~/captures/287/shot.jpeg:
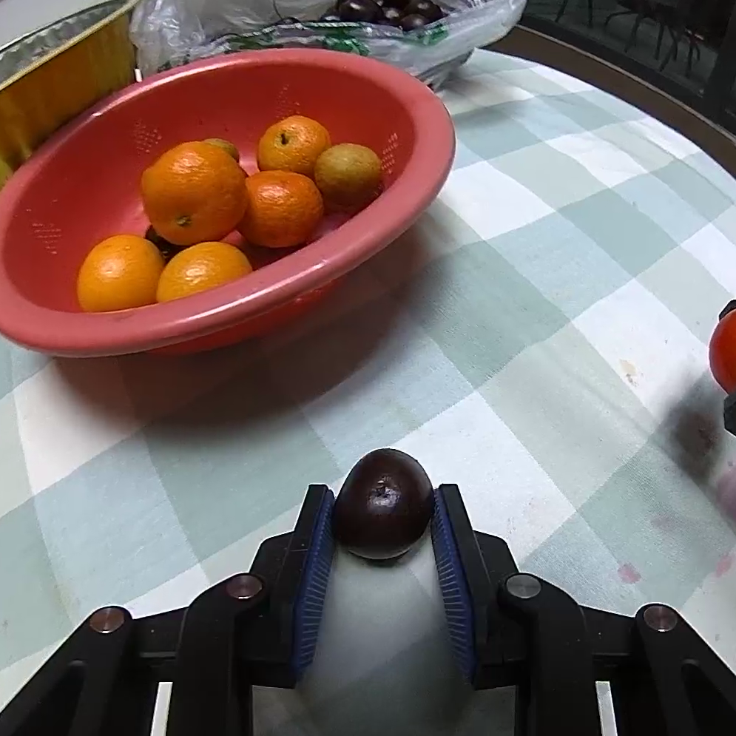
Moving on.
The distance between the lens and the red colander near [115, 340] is 9.7 centimeters.
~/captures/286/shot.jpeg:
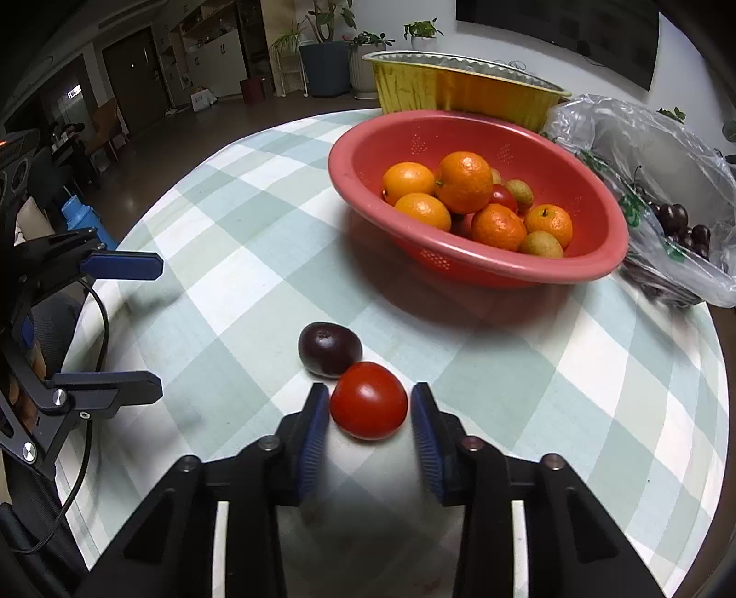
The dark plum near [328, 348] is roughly 3.0 centimeters across.
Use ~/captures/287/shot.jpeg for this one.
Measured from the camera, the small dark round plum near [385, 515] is 10.7 centimeters away.
